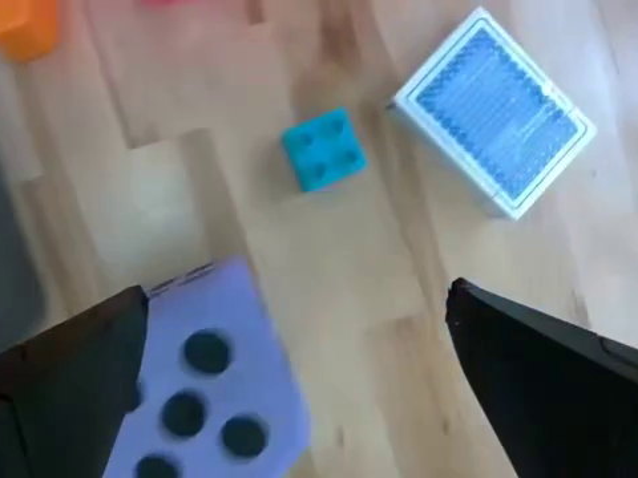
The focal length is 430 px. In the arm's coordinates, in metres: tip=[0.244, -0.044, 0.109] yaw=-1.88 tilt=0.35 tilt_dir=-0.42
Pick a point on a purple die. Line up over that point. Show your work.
Purple die: pixel (217, 424)
Going straight down, the gripper lands at: (277, 265)
Offset right in the picture ≈ -0.027 m
Offset up in the picture ≈ -0.048 m
Picture right, in the arm's axes = (cos(yaw), sin(yaw)) = (cos(-1.88), sin(-1.88)) = (-0.304, -0.953)
Picture up, in the arm's axes = (-sin(yaw), cos(yaw)) = (0.953, -0.304)
Move = offset right · picture right + offset up · picture up = -0.027 · (-0.304, -0.953) + (-0.048) · (0.953, -0.304) = (-0.038, 0.040) m
Goal = tip + move = (0.244, -0.044) + (-0.038, 0.040) = (0.206, -0.004) m
Length of the move = √((-0.038)² + 0.040²) = 0.055 m
Lined up to begin with (within 0.02 m)? 0.055 ≥ 0.02, so no
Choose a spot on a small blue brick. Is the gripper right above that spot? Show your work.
Small blue brick: pixel (323, 148)
Going straight down, the gripper lands at: (277, 265)
Offset right in the picture ≈ 0.021 m
Offset up in the picture ≈ 0.058 m
Picture right, in the arm's axes = (cos(yaw), sin(yaw)) = (cos(-1.88), sin(-1.88)) = (-0.304, -0.953)
Picture up, in the arm's axes = (-sin(yaw), cos(yaw)) = (0.953, -0.304)
Move = offset right · picture right + offset up · picture up = 0.021 · (-0.304, -0.953) + 0.058 · (0.953, -0.304) = (0.049, -0.038) m
Goal = tip + move = (0.244, -0.044) + (0.049, -0.038) = (0.293, -0.082) m
Length of the move = √(0.049² + (-0.038)²) = 0.062 m
Lined up (within 0.02 m)? 0.062 ≥ 0.02, so no
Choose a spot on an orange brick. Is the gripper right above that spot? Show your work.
Orange brick: pixel (16, 21)
Going straight down, the gripper lands at: (277, 265)
Offset right in the picture ≈ -0.116 m
Offset up in the picture ≈ 0.109 m
Picture right, in the arm's axes = (cos(yaw), sin(yaw)) = (cos(-1.88), sin(-1.88)) = (-0.304, -0.953)
Picture up, in the arm's axes = (-sin(yaw), cos(yaw)) = (0.953, -0.304)
Move = offset right · picture right + offset up · picture up = -0.116 · (-0.304, -0.953) + 0.109 · (0.953, -0.304) = (0.139, 0.077) m
Goal = tip + move = (0.244, -0.044) + (0.139, 0.077) = (0.383, 0.033) m
Length of the move = √(0.139² + 0.077²) = 0.159 m
Lined up (within 0.02 m)? 0.159 ≥ 0.02, so no
